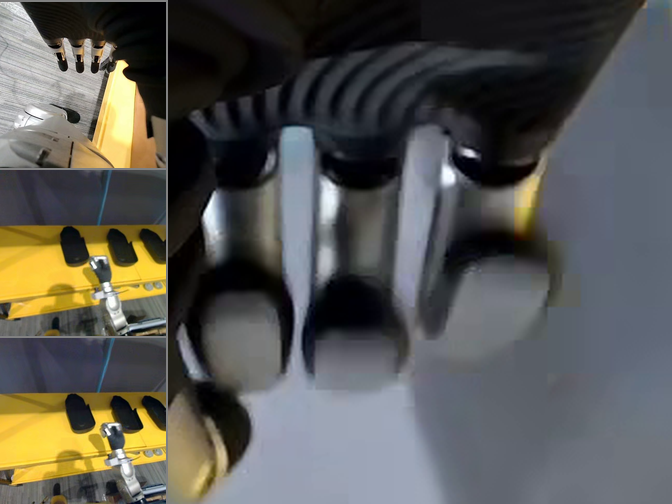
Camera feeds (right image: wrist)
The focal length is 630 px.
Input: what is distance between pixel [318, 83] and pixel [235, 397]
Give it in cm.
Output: Roughly 5.6 centimetres
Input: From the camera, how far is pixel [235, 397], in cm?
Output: Roughly 10.9 centimetres
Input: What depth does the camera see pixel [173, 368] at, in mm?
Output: Roughly 71 millimetres
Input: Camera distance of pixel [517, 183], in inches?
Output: Roughly 4.7 inches
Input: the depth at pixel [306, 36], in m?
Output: Roughly 0.074 metres
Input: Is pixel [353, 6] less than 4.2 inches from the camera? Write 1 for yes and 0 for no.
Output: 1
